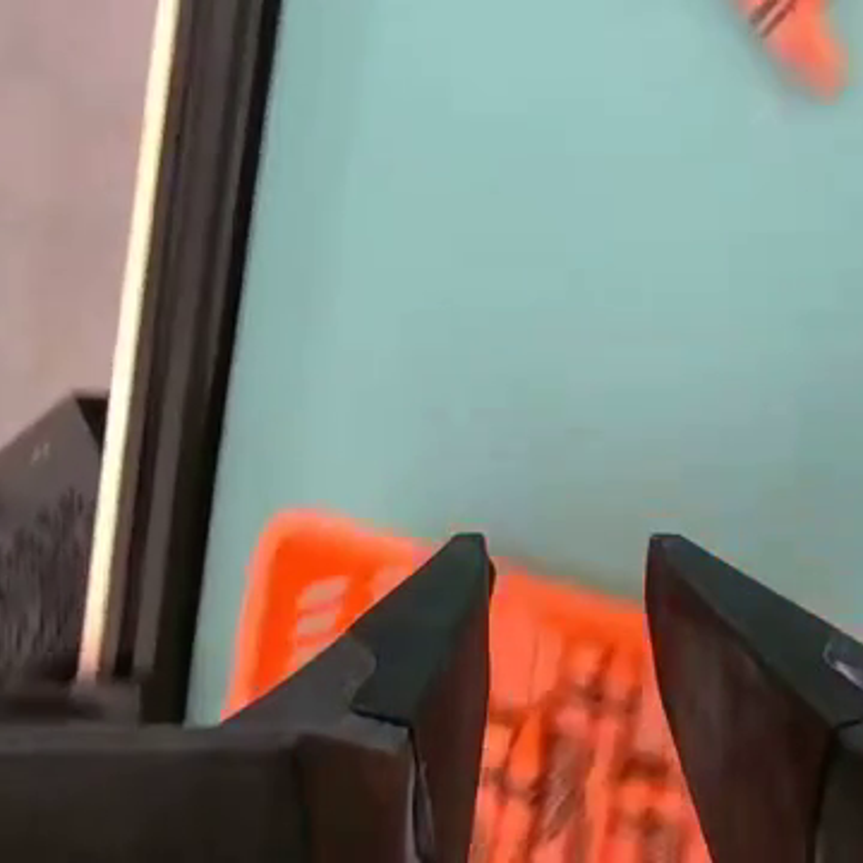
Is the orange basket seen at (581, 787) still farther away than 4.3 inches along the line the tool tip is pointing? (Y/N) N
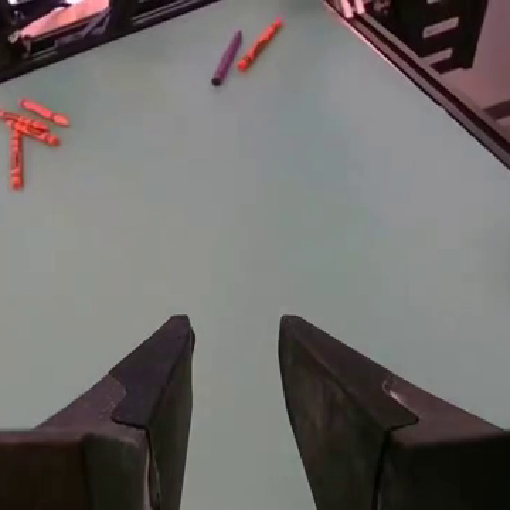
Is the purple crayon still farther away than 6 inches along the line the tool tip is pointing? (Y/N) Y
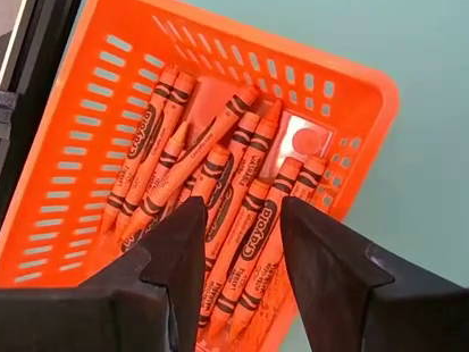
Is the orange tray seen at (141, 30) still farther away than 1 inch along the line the tool tip is pointing? (Y/N) Y
